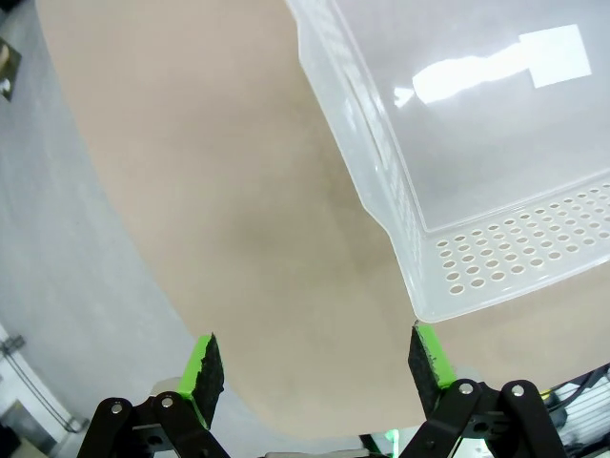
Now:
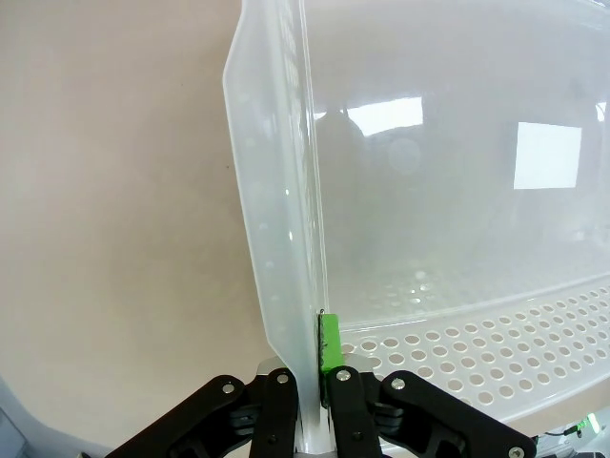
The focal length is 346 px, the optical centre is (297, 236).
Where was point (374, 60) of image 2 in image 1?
out of view
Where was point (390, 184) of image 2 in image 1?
out of view
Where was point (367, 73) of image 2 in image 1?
out of view
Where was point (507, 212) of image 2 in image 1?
out of view
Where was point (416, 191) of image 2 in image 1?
out of view
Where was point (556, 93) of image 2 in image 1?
out of view
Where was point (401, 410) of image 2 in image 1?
on the gripper
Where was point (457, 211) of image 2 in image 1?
out of view
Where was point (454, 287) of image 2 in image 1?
out of view
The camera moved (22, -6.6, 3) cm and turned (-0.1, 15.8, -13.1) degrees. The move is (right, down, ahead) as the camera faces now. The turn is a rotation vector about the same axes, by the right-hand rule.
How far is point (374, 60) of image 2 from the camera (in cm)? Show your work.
In image 1: out of view, so can't triangulate
Depth ~ 16.1 cm
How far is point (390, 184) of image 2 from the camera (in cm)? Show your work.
In image 1: out of view, so can't triangulate
Depth ~ 18.7 cm
